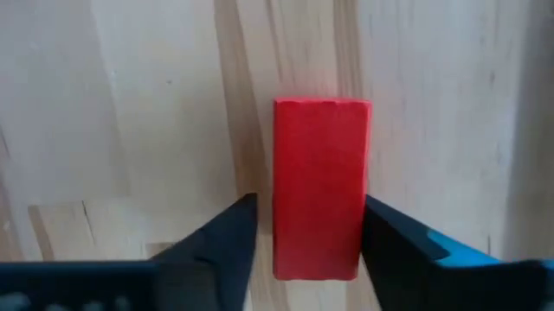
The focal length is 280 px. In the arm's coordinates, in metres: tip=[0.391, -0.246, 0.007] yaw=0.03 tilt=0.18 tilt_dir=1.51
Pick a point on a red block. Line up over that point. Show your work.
Red block: at (320, 190)
Spot straight below the gripper: (310, 203)
Error right in the picture ≈ 0.001 m
Error up in the picture ≈ 0.011 m
Picture right, in the arm's axes = (cos(yaw), sin(yaw)) = (cos(0.03), sin(0.03)) = (1.000, 0.030)
Picture up, in the arm's axes = (-sin(yaw), cos(yaw)) = (-0.030, 1.000)
Move = error right * picture right + error up * picture up = 0.001 * (1.000, 0.030) + 0.011 * (-0.030, 1.000) = (0.001, 0.011) m
Goal = tip + move = (0.391, -0.246) + (0.001, 0.011) = (0.392, -0.235) m
Distance to move = sqrt(0.001^2 + 0.011^2) = 0.011 m
Already lined up (within 0.02 m)? 0.011 < 0.02, so yes
